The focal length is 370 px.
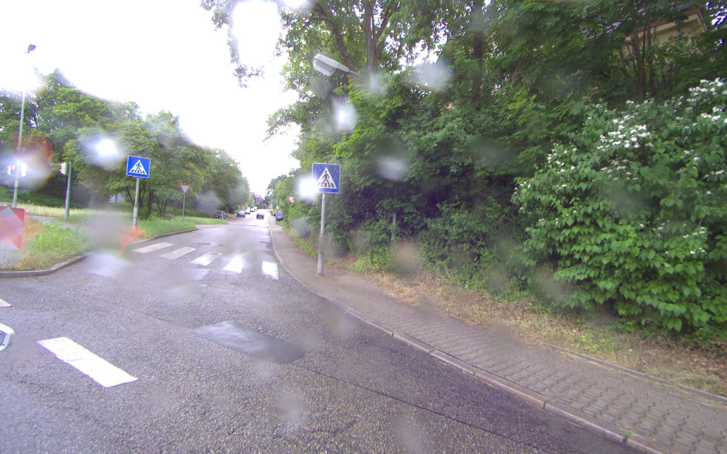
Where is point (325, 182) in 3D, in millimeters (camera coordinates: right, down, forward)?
(-1157, -1530, 10973)

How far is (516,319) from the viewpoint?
677 cm

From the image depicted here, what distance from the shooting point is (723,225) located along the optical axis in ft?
17.5

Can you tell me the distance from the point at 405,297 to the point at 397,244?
261 cm

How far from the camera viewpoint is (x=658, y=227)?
5306 mm

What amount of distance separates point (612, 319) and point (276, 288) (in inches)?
260

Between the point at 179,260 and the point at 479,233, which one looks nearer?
the point at 479,233

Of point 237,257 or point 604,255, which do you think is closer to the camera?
point 604,255

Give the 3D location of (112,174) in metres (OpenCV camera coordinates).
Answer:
(-12.43, -2.97, 18.37)

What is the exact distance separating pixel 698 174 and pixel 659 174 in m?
0.44

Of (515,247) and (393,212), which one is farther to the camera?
(393,212)

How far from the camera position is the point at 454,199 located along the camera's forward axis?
10531 mm

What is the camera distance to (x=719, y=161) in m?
4.79

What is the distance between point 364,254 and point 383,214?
1466 millimetres

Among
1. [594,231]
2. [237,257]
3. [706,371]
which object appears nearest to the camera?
[706,371]

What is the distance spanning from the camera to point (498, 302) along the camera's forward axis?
25.1 ft

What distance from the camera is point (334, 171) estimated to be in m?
11.0

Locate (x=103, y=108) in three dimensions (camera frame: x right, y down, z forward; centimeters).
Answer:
(-2616, -1234, 3729)

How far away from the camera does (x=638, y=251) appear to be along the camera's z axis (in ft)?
16.6

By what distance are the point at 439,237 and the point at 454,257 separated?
1.08 metres

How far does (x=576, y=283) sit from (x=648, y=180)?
1.79m

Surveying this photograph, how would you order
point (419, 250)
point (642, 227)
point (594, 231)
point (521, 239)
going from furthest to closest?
point (419, 250) > point (521, 239) > point (594, 231) > point (642, 227)

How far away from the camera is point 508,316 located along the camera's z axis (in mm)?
6919
